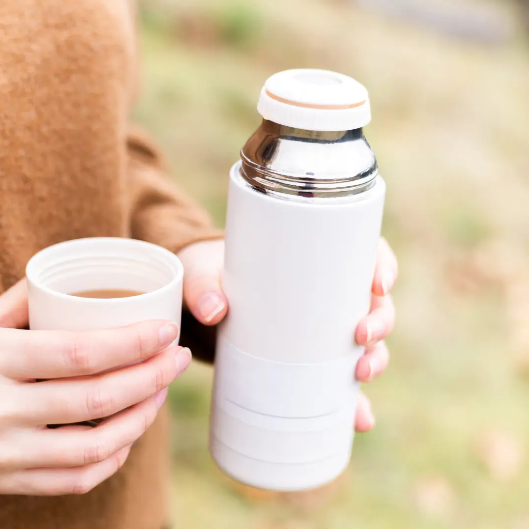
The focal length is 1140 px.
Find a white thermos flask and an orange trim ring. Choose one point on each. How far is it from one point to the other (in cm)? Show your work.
White thermos flask: at (295, 285), depth: about 55.0 cm
Orange trim ring: at (314, 105), depth: about 52.1 cm
Difference across the image: about 8.3 cm
Depth difference = 55.0 - 52.1 = 2.9 cm
Total distance = sqrt(difference across the image^2 + depth difference^2) = sqrt(8.3^2 + 2.9^2) = 8.8 cm
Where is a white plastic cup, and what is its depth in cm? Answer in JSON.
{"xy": [103, 275], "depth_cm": 60.5}
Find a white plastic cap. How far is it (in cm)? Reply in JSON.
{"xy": [315, 100], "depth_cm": 52.1}
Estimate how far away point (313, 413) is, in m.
0.582
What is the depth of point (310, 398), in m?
0.576
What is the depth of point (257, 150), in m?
0.544
